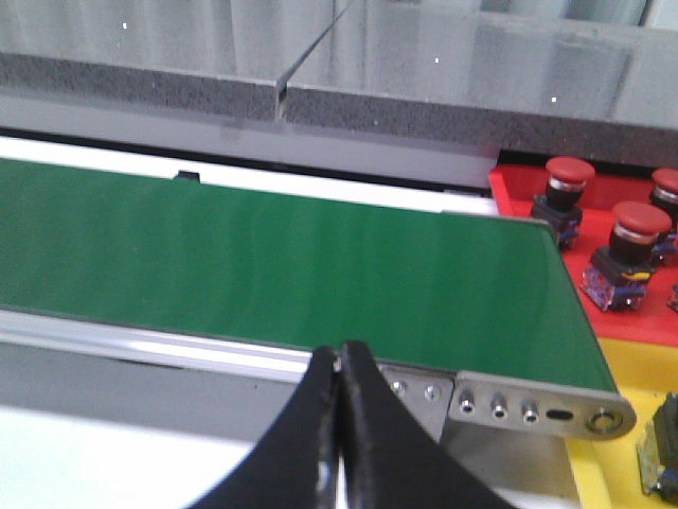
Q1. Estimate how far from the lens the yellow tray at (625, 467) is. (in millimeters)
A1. About 280 millimeters

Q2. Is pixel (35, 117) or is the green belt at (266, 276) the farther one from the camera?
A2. Pixel (35, 117)

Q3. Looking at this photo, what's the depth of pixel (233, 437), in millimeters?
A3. About 280 millimeters

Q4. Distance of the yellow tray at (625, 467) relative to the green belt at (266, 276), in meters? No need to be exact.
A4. About 0.22 meters

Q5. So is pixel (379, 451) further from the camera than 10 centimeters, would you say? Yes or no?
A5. No

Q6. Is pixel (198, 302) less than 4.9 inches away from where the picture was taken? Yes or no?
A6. No

